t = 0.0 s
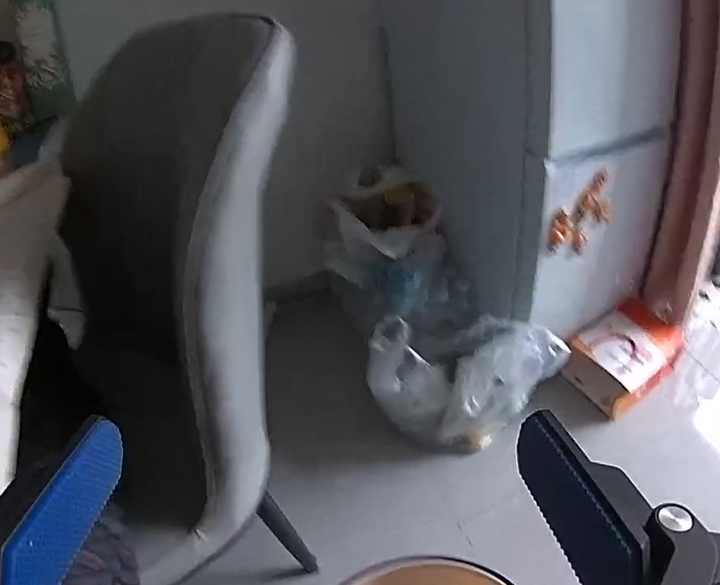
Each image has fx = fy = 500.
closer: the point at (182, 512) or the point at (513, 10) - the point at (182, 512)
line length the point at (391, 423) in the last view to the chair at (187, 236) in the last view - 83.4 cm
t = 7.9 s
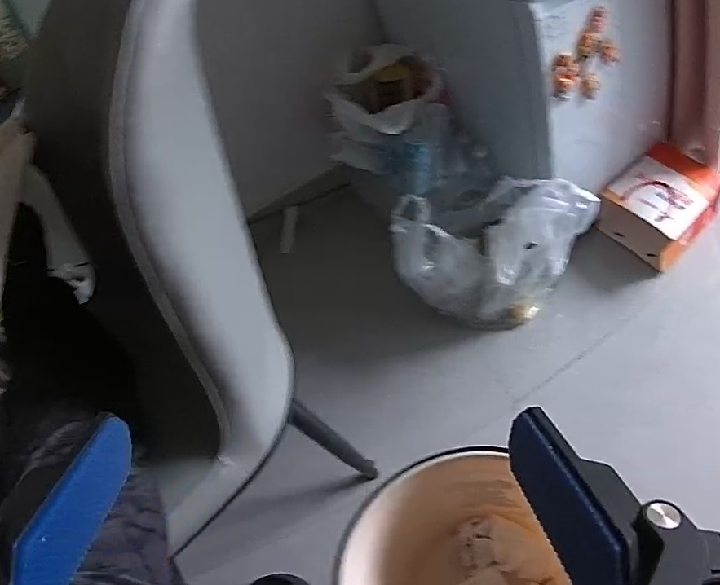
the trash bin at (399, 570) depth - 52.6 cm
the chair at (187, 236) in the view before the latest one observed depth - 33.6 cm
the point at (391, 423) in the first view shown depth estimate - 107.9 cm
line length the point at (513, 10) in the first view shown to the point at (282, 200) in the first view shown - 73.9 cm
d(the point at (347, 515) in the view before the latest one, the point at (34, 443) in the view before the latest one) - 65.7 cm
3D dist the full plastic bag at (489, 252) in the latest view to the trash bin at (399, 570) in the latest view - 55.4 cm
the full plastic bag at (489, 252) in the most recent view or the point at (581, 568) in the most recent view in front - the point at (581, 568) in the most recent view
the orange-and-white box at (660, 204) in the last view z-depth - 90.6 cm
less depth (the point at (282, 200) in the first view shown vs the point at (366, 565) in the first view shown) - the point at (366, 565) in the first view shown
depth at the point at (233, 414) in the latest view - 46.1 cm
